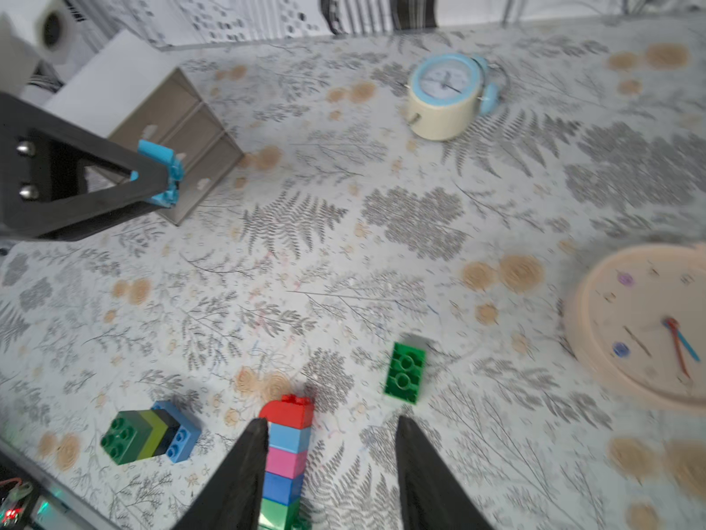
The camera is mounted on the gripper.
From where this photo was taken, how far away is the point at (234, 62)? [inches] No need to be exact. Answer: Roughly 22 in.
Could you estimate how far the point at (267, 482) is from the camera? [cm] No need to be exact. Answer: About 27 cm from the camera.
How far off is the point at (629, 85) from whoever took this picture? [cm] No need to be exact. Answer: The point at (629, 85) sits about 38 cm away.
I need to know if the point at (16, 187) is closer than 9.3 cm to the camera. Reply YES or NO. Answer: NO
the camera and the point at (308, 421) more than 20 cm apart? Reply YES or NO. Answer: YES
